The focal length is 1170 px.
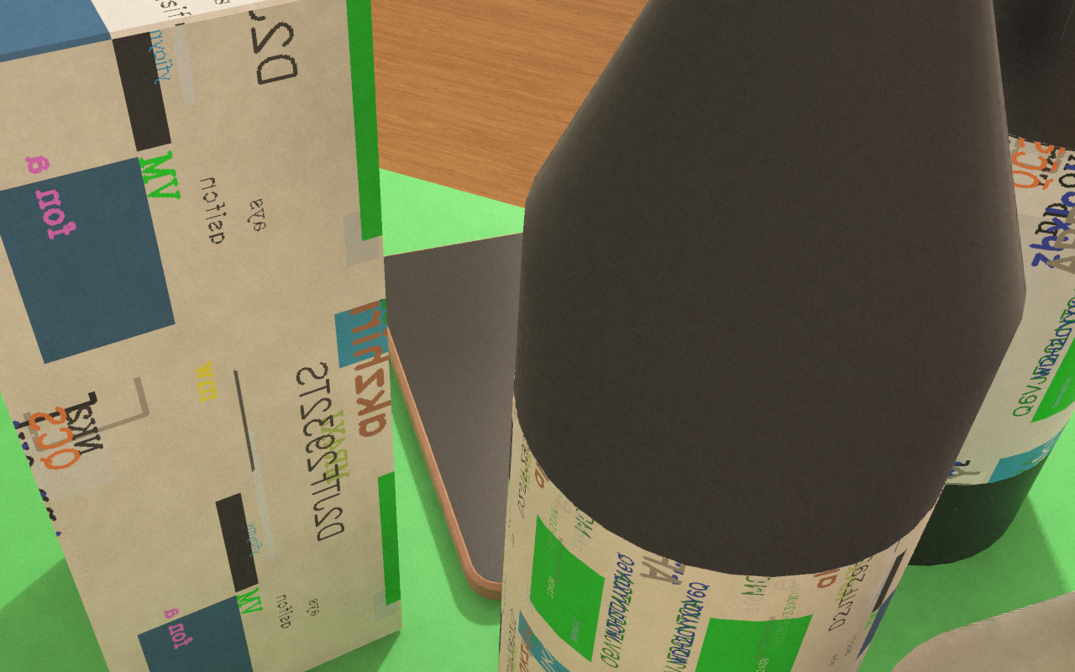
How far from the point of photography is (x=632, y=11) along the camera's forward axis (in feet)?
7.277

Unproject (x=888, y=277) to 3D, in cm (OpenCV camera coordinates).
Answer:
(4.4, -0.7, 14.5)

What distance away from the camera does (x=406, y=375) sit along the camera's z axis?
39.8 centimetres

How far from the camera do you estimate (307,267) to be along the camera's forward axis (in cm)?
23.0

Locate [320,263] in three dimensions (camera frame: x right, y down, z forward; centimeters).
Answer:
(-4.3, -1.4, 23.1)

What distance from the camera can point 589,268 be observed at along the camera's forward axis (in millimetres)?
159

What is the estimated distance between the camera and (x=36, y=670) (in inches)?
12.65

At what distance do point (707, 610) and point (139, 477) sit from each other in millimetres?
127

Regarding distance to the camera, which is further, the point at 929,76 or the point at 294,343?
the point at 294,343

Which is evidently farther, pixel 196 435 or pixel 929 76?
pixel 196 435

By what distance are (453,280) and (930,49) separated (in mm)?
308

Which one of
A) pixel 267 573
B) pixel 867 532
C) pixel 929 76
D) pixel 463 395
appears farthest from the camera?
pixel 463 395

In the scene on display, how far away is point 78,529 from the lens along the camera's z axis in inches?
9.65

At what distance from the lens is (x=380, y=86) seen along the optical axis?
198.3 centimetres

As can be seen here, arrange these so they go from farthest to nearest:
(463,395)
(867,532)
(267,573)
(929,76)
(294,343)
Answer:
1. (463,395)
2. (267,573)
3. (294,343)
4. (867,532)
5. (929,76)

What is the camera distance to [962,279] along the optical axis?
151 millimetres

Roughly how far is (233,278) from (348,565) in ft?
0.351

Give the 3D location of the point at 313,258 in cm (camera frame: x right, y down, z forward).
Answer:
(-4.4, -1.5, 23.0)

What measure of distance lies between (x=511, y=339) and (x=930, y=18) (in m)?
0.286

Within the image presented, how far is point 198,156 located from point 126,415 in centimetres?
6.0

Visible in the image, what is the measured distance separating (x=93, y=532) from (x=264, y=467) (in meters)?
0.038

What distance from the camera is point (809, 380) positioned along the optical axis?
0.490ft
